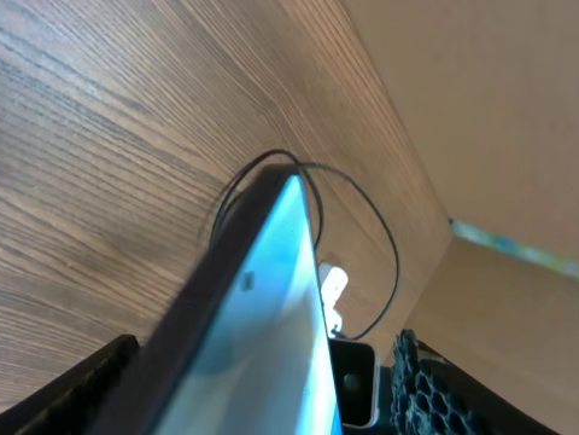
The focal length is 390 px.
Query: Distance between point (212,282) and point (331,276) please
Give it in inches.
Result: 21.3 inches.
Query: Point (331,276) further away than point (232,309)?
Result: Yes.
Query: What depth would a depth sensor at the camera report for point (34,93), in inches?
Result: 11.2 inches.
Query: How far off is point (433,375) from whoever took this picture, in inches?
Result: 3.1 inches.
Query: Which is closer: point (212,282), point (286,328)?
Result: Point (212,282).
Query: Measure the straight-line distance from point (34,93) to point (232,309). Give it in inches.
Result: 12.1 inches.
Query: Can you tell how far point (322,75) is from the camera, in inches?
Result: 19.2 inches.
